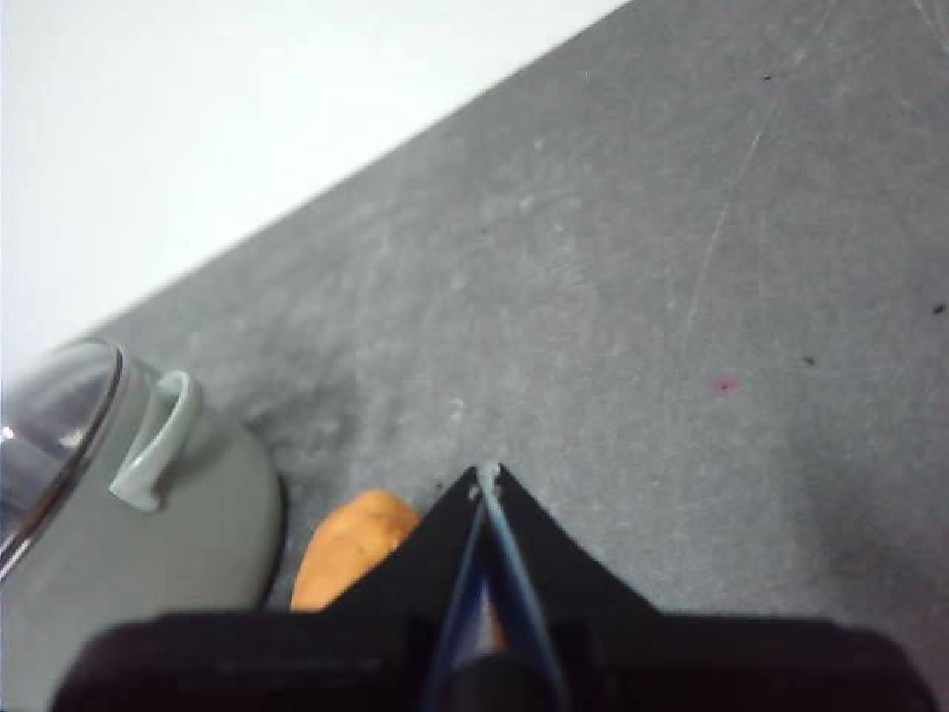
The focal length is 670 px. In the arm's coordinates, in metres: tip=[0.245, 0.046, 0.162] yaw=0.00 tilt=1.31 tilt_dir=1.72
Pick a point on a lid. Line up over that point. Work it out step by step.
Lid: pixel (54, 408)
Spot straight below the gripper: below the image
Offset right in the image ≈ -0.330 m
Offset up in the image ≈ 0.223 m
Image right, in the arm's axes = (cos(yaw), sin(yaw)) = (cos(0.00), sin(0.00)) = (1.000, 0.000)
Image up, in the arm's axes = (-sin(yaw), cos(yaw)) = (0.000, 1.000)
Move = offset right · image right + offset up · image up = -0.330 · (1.000, 0.000) + 0.223 · (0.000, 1.000) = (-0.330, 0.223) m
New position = tip + move = (0.245, 0.046) + (-0.330, 0.223) = (-0.085, 0.269) m
Length of the move = √((-0.330)² + 0.223²) = 0.398 m
Lined up before the move (within 0.02 m)? 0.398 ≥ 0.02, so no
